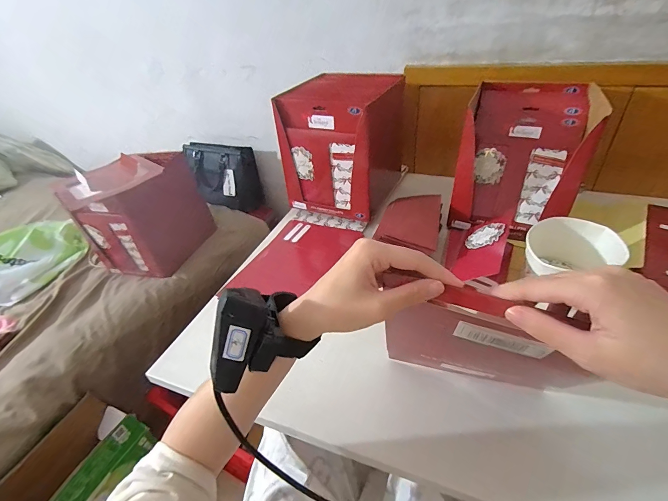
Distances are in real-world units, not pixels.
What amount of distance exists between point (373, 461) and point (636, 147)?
3.113ft

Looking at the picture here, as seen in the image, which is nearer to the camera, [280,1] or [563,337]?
[563,337]

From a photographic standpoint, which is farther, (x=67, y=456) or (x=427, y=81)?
(x=427, y=81)

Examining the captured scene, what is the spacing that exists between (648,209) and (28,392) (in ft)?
3.87

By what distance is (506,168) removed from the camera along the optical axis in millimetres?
681

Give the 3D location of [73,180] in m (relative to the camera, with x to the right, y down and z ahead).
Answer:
(-0.623, -0.166, 0.806)

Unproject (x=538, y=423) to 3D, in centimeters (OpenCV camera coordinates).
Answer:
(25.0, 21.2, 41.3)

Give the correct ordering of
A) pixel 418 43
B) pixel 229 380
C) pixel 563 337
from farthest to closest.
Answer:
pixel 418 43 > pixel 229 380 > pixel 563 337

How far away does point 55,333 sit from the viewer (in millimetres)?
692

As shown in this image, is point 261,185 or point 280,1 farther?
point 261,185

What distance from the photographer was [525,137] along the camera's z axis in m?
0.67

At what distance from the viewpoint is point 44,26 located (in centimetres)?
122.6

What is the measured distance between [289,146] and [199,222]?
1.452ft

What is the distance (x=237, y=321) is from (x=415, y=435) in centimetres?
32.2

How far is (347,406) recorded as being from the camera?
0.44m

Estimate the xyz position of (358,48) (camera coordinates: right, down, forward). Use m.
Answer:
(0.060, -0.503, 0.843)

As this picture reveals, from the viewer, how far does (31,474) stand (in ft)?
1.86

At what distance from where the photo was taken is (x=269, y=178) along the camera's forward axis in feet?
3.83

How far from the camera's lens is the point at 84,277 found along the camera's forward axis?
0.89 m

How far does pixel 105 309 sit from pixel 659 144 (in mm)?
1326

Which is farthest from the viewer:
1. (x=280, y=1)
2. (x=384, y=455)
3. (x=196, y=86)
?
(x=196, y=86)

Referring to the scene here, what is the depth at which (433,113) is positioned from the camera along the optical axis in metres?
0.84

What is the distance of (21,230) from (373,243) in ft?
3.83
